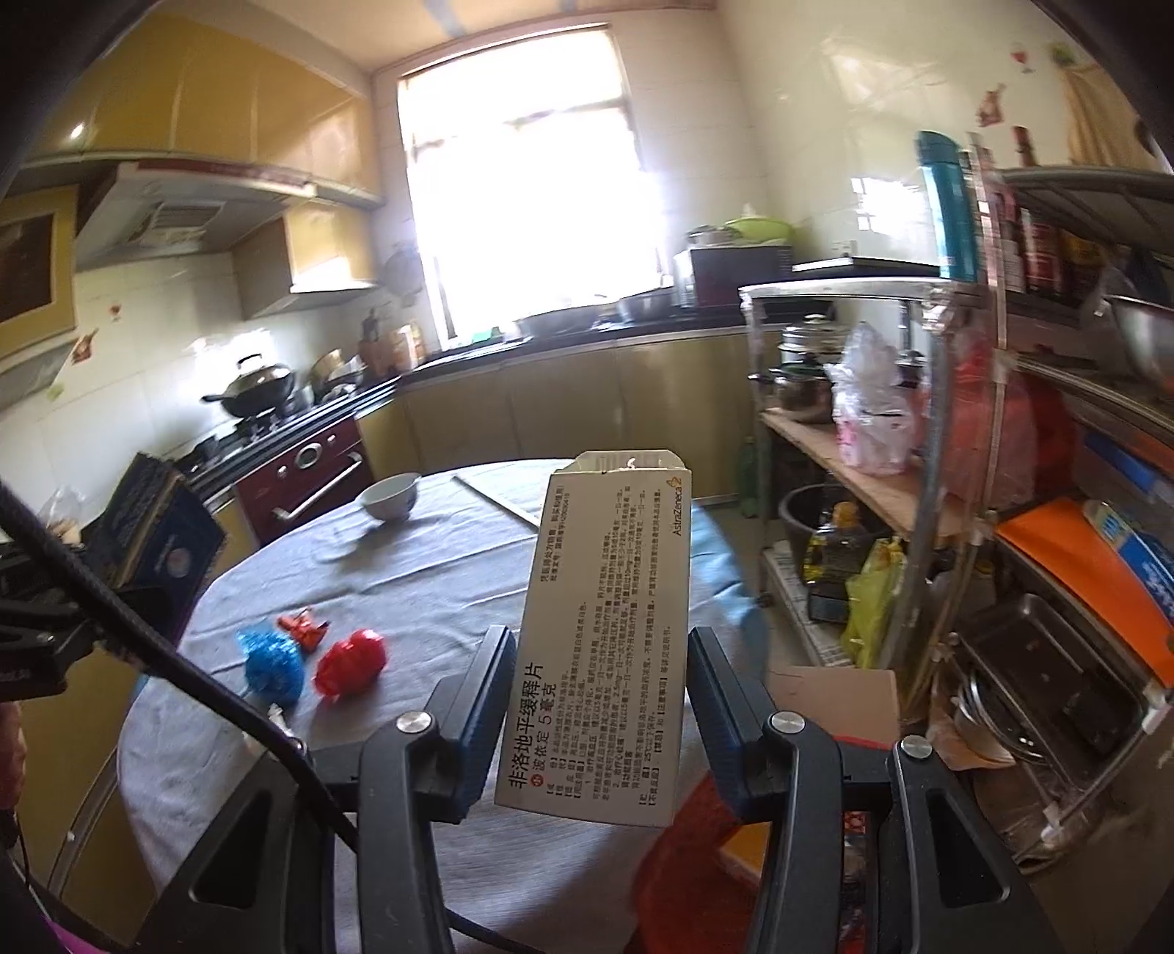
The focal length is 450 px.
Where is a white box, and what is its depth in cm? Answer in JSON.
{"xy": [596, 700], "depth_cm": 10.6}
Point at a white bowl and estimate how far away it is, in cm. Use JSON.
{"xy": [389, 498], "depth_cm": 66.9}
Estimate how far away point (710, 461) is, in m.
1.693
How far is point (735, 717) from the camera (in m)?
0.083
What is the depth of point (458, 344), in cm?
213.3
